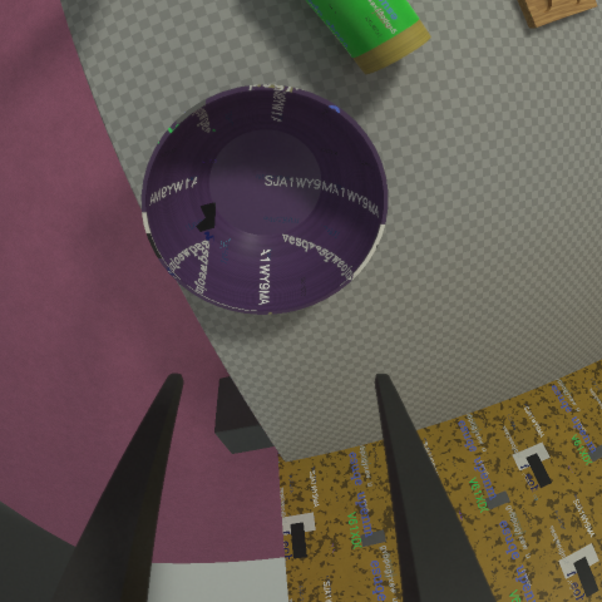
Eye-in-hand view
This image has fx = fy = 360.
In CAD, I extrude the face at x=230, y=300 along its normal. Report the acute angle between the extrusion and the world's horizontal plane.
About 10°
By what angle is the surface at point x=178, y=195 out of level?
About 56°
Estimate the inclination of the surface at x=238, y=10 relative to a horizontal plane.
About 0°
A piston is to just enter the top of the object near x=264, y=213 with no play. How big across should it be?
About 0.162 metres
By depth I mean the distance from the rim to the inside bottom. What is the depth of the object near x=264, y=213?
About 0.064 metres
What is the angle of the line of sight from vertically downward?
About 36°
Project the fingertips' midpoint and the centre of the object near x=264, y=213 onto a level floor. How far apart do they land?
About 0.025 metres
